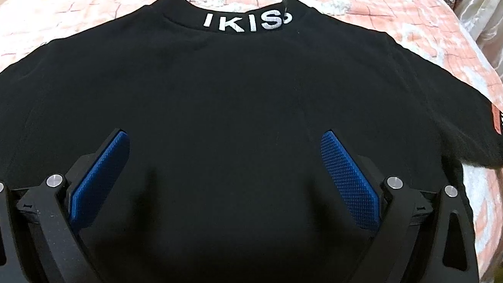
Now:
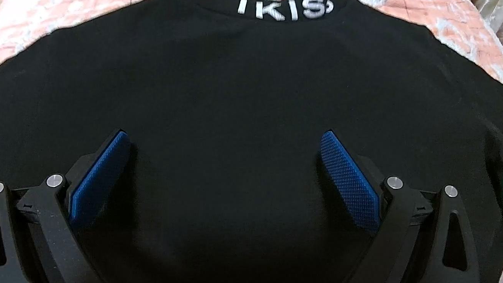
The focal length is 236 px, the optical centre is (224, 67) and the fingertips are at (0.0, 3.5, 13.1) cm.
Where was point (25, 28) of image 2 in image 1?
[24, 35]
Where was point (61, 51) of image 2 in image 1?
[58, 59]
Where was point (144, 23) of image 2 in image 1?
[128, 35]
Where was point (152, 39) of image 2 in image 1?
[133, 49]
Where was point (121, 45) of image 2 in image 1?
[108, 54]
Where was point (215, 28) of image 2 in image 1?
[185, 40]
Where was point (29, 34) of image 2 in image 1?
[28, 42]
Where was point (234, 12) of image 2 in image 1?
[201, 26]
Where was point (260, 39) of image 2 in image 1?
[223, 49]
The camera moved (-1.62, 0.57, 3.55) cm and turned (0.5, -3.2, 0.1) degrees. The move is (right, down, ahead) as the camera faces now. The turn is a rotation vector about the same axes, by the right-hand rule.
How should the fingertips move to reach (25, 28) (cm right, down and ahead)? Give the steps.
Same point in image 1: (24, 35)
Lens distortion: too large to triangulate
Depth by eye ≈ 17.7 cm
Right of the camera ≈ -20.7 cm
Down from the camera ≈ -4.1 cm
Offset = (right, down, depth) - fingertips = (-20.7, -4.1, 17.7) - (0.0, 3.5, 13.1) = (-20.7, -7.6, 4.6) cm
Between the fingers? no
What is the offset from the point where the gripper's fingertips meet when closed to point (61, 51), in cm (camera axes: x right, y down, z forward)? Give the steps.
Same point in image 1: (58, 59)
Lens distortion: too large to triangulate
Depth by eye ≈ 13.7 cm
Right of the camera ≈ -11.5 cm
Down from the camera ≈ -1.1 cm
Offset = (right, down, depth) - fingertips = (-11.5, -1.1, 13.7) - (0.0, 3.5, 13.1) = (-11.5, -4.6, 0.6) cm
Between the fingers? no
